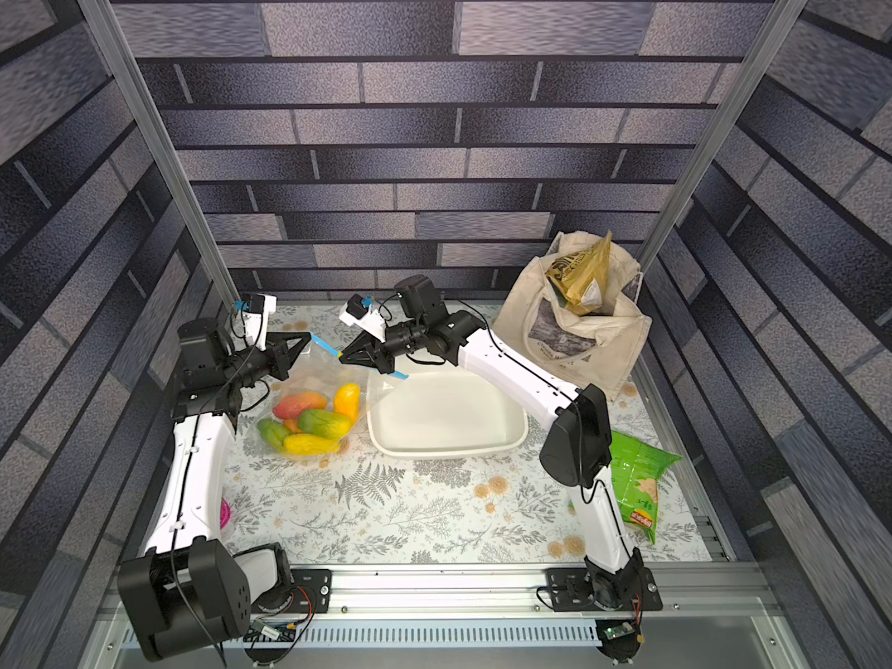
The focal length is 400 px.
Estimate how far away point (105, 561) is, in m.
0.743
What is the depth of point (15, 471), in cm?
57.1
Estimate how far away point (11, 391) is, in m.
0.564
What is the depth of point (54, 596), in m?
0.639
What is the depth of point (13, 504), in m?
0.568
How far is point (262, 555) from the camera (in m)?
0.633
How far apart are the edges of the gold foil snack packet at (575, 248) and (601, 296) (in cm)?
14.1
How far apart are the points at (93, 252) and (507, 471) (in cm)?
91.7
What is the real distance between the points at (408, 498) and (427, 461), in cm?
9.2
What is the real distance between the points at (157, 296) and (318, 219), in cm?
42.0
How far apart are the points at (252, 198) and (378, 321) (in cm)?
54.7
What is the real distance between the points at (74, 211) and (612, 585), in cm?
107.2
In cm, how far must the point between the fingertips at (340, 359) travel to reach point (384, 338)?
10.8
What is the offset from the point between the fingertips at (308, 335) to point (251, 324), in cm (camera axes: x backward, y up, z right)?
9.2, 1.9, -7.1
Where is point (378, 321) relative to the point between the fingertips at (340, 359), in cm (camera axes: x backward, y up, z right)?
6.3, 6.9, 7.7
